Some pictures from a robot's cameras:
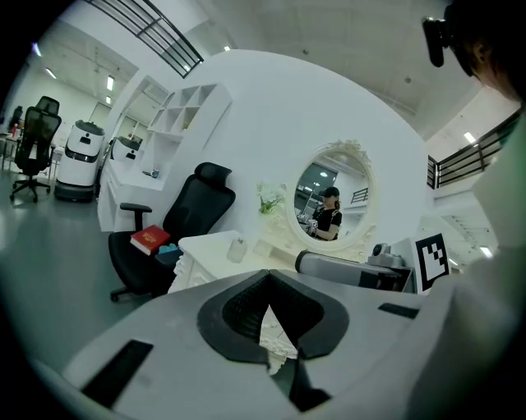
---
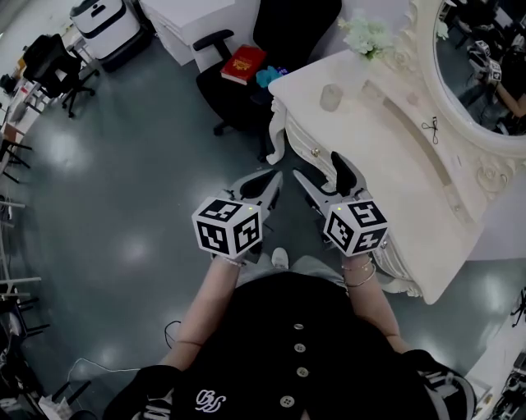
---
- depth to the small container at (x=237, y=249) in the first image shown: 45.1 centimetres.
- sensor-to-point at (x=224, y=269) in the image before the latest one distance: 39.1 centimetres.
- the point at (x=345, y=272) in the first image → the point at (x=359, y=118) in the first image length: 108.8 centimetres.
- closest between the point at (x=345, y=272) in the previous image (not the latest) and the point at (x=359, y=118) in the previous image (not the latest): The point at (x=345, y=272) in the previous image (not the latest).
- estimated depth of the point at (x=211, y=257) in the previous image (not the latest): 41.8 centimetres.
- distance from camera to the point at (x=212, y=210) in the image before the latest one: 83.2 centimetres.
